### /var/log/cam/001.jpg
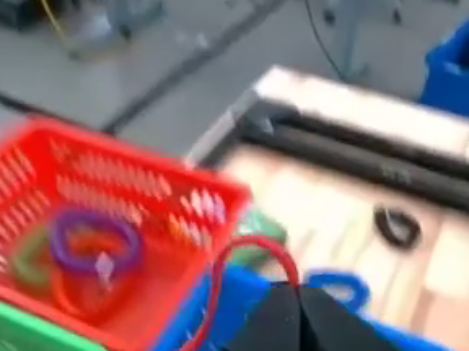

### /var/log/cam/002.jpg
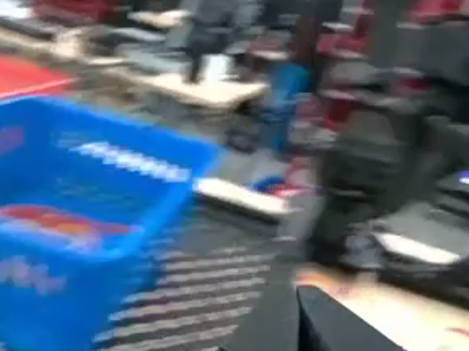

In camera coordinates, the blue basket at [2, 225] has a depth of 0.5 feet.
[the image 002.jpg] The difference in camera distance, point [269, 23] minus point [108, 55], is 6.9 feet.
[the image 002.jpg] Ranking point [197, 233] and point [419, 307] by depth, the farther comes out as point [419, 307].
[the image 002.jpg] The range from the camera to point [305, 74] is 12.8 feet.
